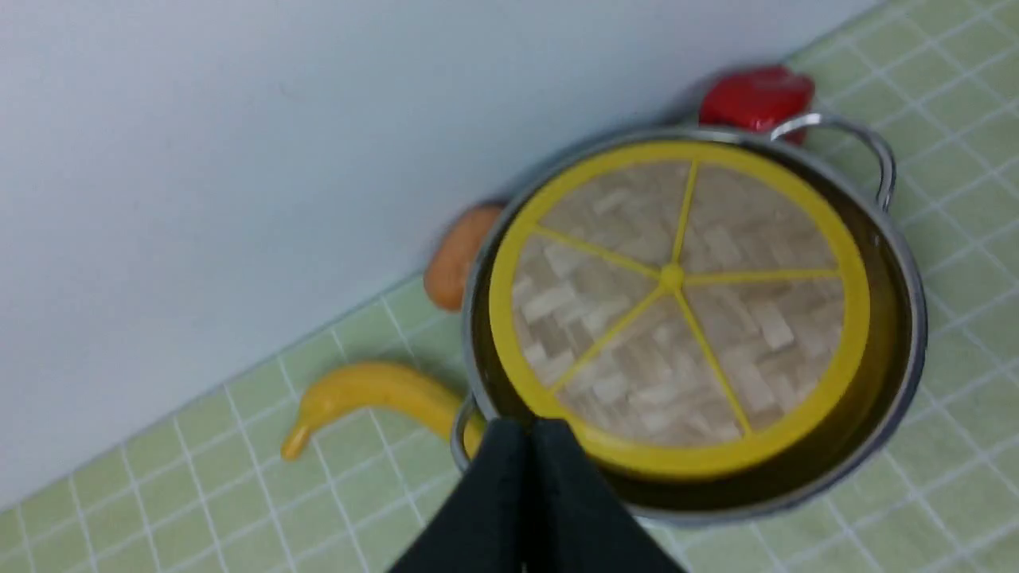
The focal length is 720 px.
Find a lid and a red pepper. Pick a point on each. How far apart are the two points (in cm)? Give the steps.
Lid: pixel (681, 295), depth ≈ 41.4 cm
Red pepper: pixel (759, 96), depth ≈ 50.1 cm
Gap in the image plane ≈ 15.7 cm
Depth gap = 50.1 − 41.4 = 8.7 cm
Total distance = √(gap in the image plane² + depth gap²) = √(15.7² + 8.7²) = 17.9 cm
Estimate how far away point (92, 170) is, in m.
0.324
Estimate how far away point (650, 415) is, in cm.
40.9
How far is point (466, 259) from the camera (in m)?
0.508
